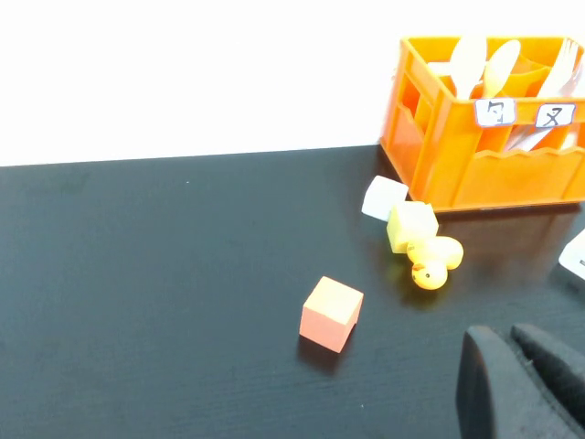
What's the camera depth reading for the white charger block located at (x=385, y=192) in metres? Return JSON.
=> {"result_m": 0.557}
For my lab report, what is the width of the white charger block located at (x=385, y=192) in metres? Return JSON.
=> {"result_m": 0.032}
